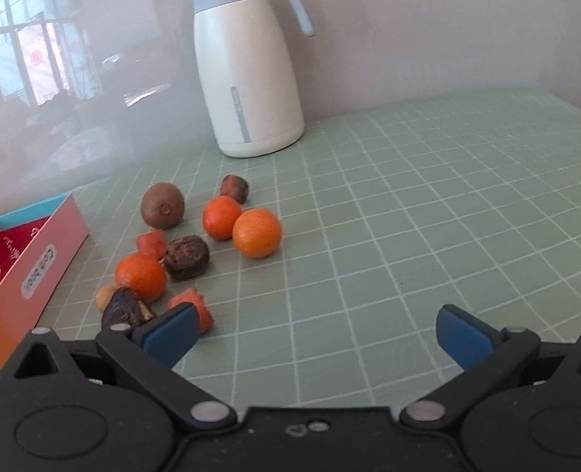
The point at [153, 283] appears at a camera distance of 26 centimetres.
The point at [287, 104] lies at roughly 46 centimetres from the camera.
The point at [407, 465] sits 4 centimetres from the camera.
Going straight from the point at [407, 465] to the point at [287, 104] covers 46 centimetres.
